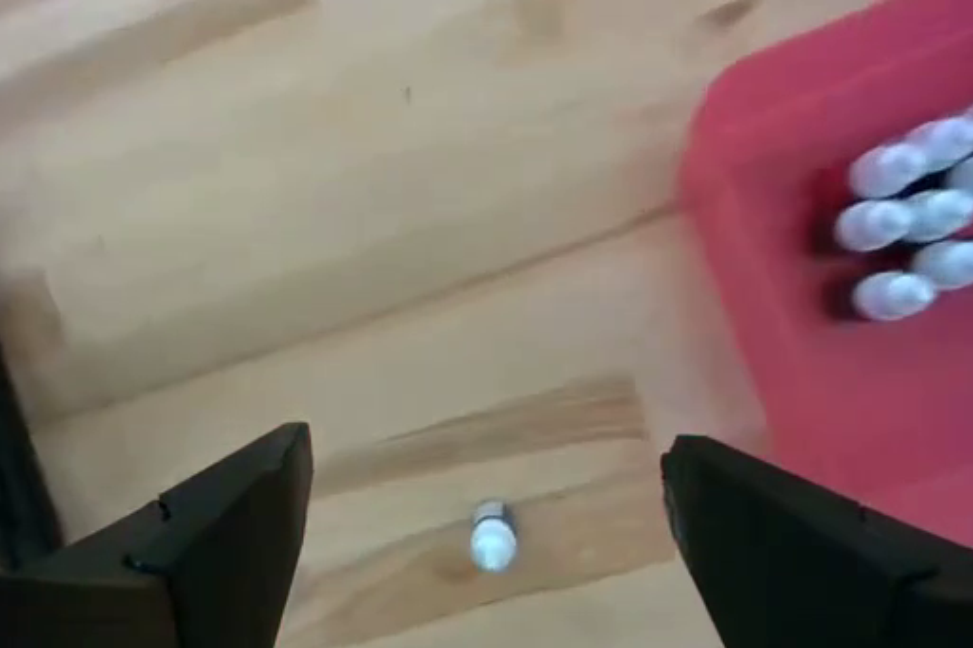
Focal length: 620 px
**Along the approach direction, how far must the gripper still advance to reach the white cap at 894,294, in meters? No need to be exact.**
about 0.12 m

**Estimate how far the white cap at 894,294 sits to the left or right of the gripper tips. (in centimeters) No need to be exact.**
16 cm right

